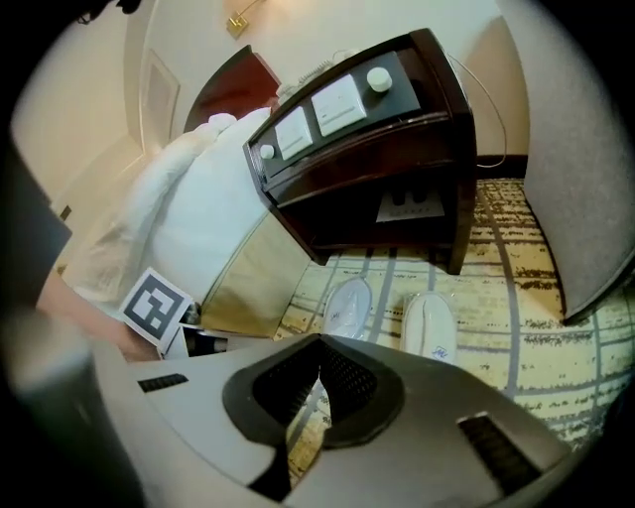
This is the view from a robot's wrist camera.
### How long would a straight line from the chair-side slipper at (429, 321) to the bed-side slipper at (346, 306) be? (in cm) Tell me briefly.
Close to 19.8 centimetres.

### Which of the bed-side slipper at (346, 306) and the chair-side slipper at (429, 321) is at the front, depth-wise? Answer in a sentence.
The chair-side slipper is nearer the lens.

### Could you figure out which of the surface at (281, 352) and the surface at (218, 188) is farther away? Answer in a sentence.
The surface at (218, 188) is more distant.

